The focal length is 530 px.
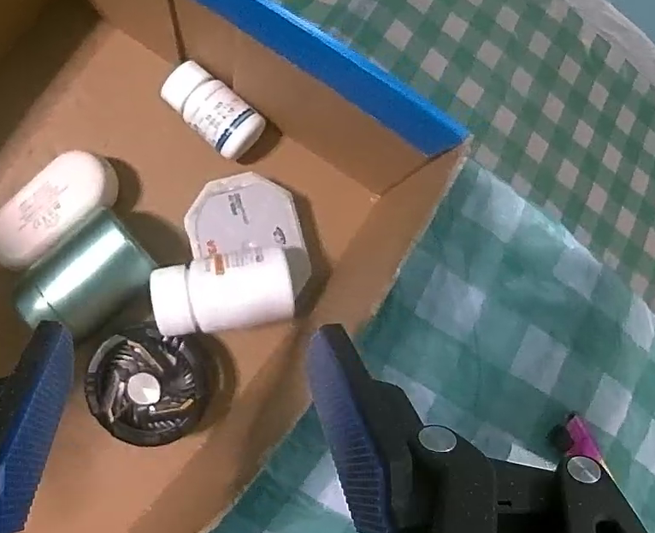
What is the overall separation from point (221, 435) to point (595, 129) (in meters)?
0.696

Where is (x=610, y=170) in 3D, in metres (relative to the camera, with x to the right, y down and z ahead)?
(0.427, -0.122, 0.693)

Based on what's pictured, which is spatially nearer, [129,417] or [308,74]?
[308,74]

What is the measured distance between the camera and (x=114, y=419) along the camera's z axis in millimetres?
222

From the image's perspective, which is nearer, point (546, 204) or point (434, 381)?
point (434, 381)

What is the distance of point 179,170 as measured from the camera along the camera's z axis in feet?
0.855

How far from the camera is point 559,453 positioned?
29.2cm

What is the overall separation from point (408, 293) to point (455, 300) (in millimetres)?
28

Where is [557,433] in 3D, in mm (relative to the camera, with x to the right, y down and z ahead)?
(144, 102, 289)

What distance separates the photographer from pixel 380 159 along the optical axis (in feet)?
0.745

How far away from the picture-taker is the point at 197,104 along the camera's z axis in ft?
0.789

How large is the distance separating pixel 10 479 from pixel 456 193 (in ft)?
0.850

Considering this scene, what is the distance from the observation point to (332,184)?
273 mm

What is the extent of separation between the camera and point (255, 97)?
0.243m

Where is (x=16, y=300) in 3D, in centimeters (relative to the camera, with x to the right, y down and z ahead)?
(-13.8, 1.9, 20.8)

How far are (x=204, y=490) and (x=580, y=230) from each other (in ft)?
2.141

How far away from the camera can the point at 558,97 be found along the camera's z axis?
68.6 centimetres

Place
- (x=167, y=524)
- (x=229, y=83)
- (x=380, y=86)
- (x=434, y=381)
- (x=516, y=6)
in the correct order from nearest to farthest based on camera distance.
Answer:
(x=380, y=86), (x=167, y=524), (x=229, y=83), (x=434, y=381), (x=516, y=6)

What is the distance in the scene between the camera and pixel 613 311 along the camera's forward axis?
301mm

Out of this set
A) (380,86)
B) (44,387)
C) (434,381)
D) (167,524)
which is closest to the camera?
(44,387)

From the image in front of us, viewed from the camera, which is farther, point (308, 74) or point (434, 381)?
point (434, 381)

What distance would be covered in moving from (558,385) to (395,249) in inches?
7.26

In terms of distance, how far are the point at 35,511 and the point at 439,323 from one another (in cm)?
24.3
